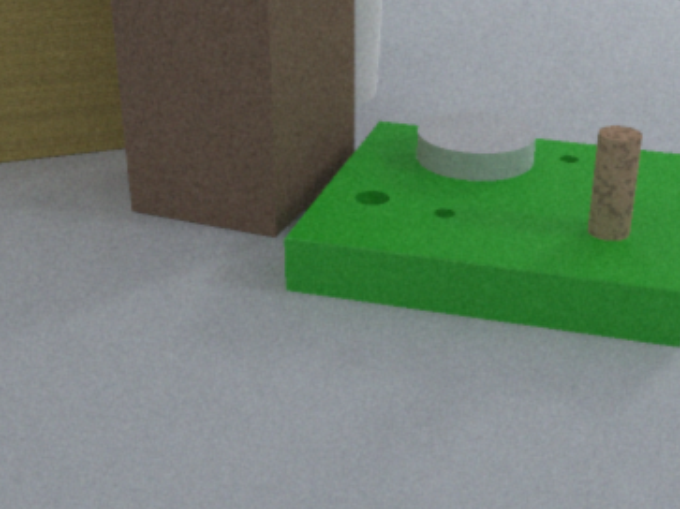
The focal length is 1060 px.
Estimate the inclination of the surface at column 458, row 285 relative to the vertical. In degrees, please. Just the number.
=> 0
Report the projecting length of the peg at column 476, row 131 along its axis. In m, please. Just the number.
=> 0.01
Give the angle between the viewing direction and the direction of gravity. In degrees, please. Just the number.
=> 63
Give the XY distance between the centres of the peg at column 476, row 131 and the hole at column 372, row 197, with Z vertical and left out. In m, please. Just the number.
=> 0.05
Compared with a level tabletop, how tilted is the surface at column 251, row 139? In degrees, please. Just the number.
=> 90
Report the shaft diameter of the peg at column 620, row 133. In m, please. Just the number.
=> 0.01
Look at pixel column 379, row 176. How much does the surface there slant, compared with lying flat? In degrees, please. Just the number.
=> 0
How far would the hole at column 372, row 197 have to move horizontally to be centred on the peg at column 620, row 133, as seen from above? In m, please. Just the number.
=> 0.07
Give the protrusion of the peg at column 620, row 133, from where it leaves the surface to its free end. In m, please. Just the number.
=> 0.03
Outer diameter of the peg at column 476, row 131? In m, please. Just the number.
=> 0.04
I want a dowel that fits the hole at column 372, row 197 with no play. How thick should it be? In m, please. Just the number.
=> 0.01
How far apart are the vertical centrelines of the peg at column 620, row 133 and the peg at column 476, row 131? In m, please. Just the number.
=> 0.06
